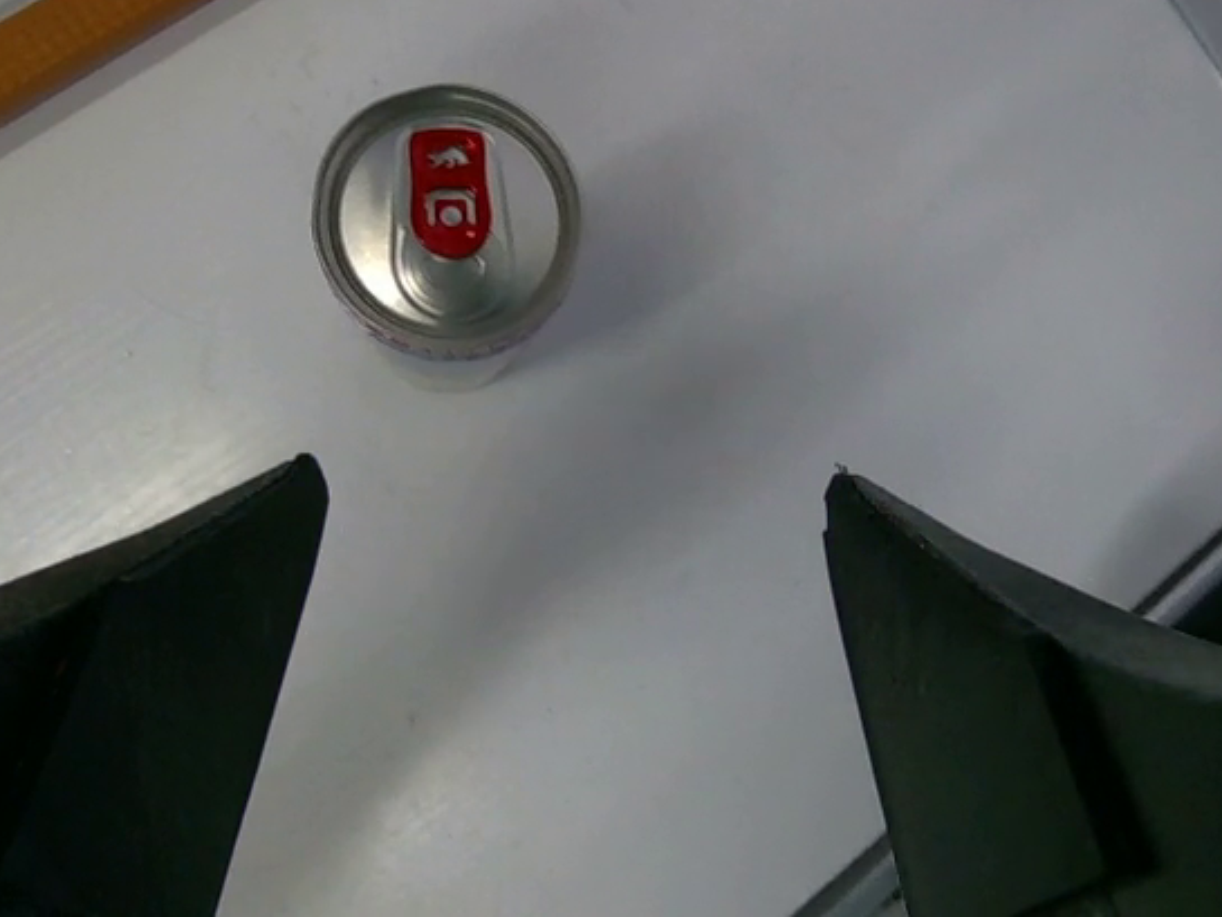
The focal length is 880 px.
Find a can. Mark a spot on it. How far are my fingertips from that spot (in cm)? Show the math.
Where the fingertips would meet: pixel (571, 489), depth ≈ 14.9 cm
Can: pixel (447, 198), depth ≈ 16.6 cm
Forward = object depth - fingertip depth = 16.6 - 14.9 = 1.7 cm
Right of the fingertips ≈ -2.4 cm
Down from the fingertips ≈ -5.3 cm
Distance = sqrt(forward^2 + right^2 + down^2) = sqrt(1.7^2 + (-2.4)^2 + (-5.3)^2) = 6.1 cm
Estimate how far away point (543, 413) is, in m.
0.299
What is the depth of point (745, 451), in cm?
31.1
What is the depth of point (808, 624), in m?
0.311
